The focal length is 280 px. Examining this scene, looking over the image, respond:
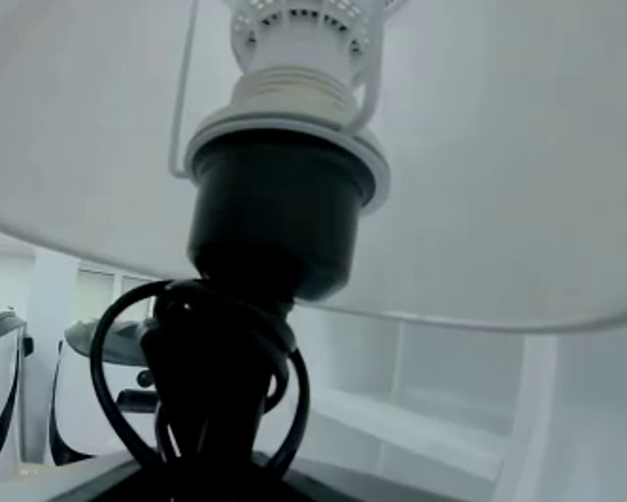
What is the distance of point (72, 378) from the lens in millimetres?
561

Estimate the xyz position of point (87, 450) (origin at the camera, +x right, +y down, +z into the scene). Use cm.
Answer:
(-60.6, 54.7, 49.8)

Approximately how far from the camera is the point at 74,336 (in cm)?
63.6

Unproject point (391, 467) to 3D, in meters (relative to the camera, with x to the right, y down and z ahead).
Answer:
(0.166, 0.373, 0.437)

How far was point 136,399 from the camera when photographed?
2.059ft

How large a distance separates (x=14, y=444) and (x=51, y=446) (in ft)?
0.60

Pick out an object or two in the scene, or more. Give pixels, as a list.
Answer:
- shade (529, 117)
- black cord coil (197, 382)

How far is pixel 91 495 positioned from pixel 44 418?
1.38 m

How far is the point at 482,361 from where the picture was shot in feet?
1.30

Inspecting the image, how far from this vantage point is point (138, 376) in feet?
2.12

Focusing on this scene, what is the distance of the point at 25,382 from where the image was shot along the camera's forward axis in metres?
0.71

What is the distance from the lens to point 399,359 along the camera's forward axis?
48.6 centimetres

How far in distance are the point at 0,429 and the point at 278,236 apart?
1035 millimetres

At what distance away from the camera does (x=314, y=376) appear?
0.38 metres

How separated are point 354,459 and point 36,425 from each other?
1290 mm
